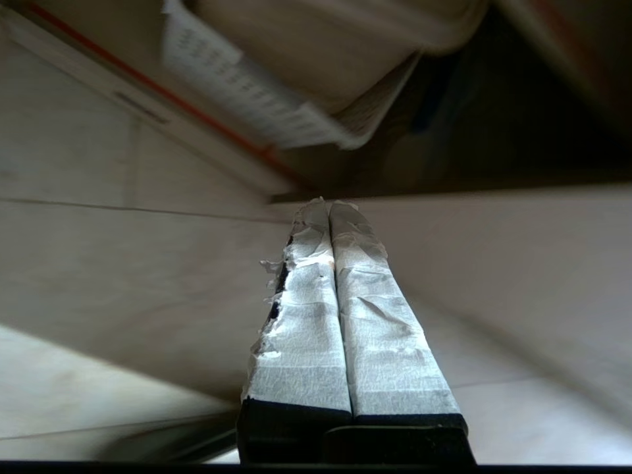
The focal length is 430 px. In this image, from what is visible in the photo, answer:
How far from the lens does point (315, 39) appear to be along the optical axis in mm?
402

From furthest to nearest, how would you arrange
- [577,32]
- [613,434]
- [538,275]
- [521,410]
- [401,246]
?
[613,434]
[521,410]
[401,246]
[538,275]
[577,32]

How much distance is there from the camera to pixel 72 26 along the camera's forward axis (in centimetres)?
50.1

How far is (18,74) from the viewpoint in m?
0.545

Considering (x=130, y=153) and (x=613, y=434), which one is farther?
(x=613, y=434)

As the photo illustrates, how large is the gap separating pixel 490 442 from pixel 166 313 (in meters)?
0.822

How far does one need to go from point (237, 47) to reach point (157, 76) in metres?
0.171

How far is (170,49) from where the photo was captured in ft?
1.614

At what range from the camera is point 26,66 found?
21.58 inches

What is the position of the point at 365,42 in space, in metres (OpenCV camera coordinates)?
(0.044, -0.178, 0.394)

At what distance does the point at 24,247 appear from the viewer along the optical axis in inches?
22.04

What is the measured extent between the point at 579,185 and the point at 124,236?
0.576 m

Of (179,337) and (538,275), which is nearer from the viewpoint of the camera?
(538,275)

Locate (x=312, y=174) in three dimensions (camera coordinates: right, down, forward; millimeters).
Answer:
(-7, -96, 663)

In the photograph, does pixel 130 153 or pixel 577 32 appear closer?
pixel 577 32

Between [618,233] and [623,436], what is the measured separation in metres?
1.397

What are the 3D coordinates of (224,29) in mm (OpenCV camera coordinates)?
(-91, -206, 420)

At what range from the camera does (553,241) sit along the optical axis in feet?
1.040

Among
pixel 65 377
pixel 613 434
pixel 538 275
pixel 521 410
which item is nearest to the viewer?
pixel 538 275

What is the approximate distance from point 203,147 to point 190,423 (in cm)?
44.4

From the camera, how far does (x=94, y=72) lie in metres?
0.500

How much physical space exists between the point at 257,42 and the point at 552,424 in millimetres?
1180

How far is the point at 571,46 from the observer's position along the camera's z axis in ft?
0.995
